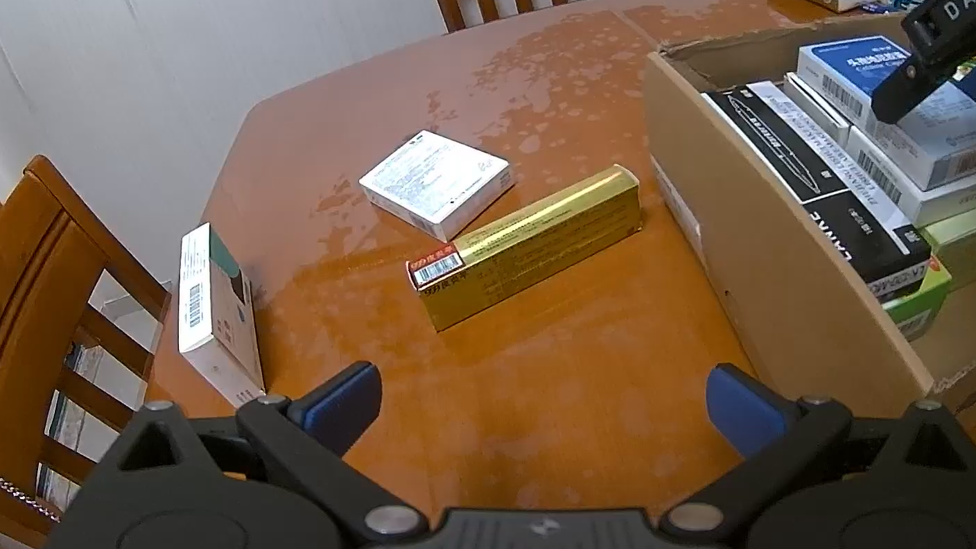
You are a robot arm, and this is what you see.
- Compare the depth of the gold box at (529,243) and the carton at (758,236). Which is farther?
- The gold box
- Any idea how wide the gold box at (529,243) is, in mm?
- Around 42 mm
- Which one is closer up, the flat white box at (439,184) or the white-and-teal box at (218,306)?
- The white-and-teal box
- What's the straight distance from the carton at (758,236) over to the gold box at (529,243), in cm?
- Around 12.5 cm
